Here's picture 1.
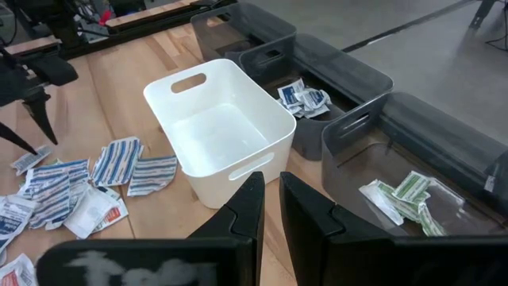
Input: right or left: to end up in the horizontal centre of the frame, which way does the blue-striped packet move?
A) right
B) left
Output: A)
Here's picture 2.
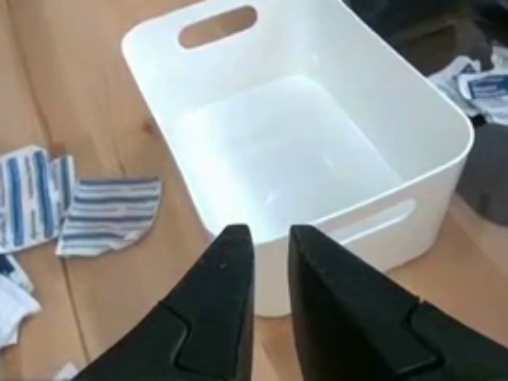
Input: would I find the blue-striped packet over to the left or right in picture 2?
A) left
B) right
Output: A)
